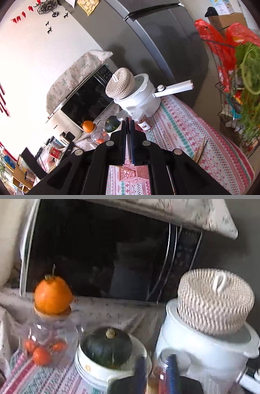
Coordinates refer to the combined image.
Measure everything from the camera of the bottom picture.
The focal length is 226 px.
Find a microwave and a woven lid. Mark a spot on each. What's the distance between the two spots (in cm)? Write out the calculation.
Microwave: pixel (107, 257), depth ≈ 54.0 cm
Woven lid: pixel (212, 324), depth ≈ 41.3 cm
Difference in the image plane ≈ 27.5 cm
Depth difference = 54.0 - 41.3 = 12.7 cm
Straight-line distance = √(difference in the image plane² + depth difference²) = √(27.5² + 12.7²) = 30.3 cm
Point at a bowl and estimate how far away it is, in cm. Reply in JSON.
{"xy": [96, 371], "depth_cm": 41.7}
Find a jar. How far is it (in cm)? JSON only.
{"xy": [59, 333], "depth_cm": 46.7}
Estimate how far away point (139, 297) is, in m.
0.642
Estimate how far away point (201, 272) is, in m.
0.513
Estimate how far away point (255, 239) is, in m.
0.666
